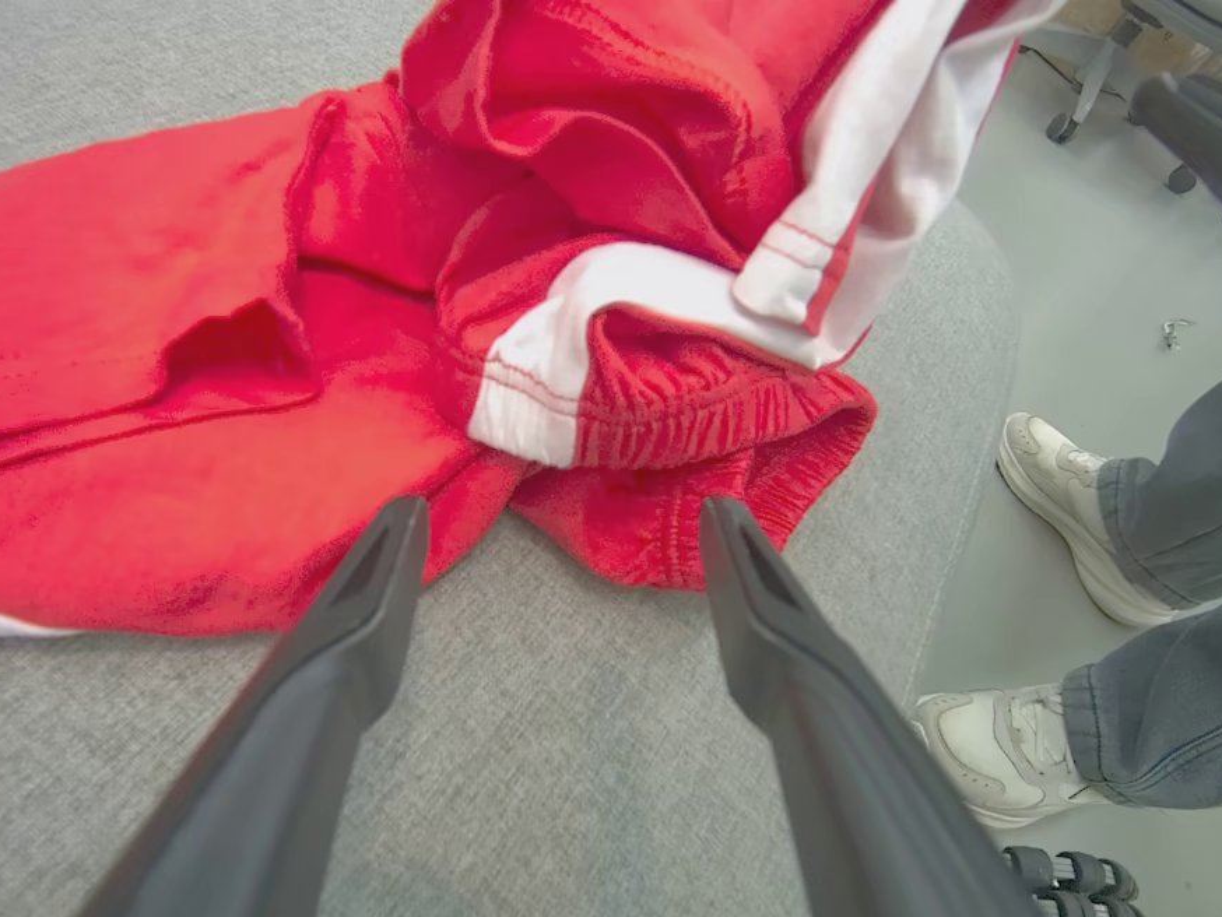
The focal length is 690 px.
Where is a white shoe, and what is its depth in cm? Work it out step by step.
Pixel: (994, 731)
Endpoints: (981, 690), (1035, 819)
Apparent span = √((1035 - 981)² + (819 - 690)²) = 140 px
True span ≈ 10.8 cm
Depth = focal length · true span / apparent span = 690 · 10.8 / 140 = 53.2 cm
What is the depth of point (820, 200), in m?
0.127
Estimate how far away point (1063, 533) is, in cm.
78.8
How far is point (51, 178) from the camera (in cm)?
14.3
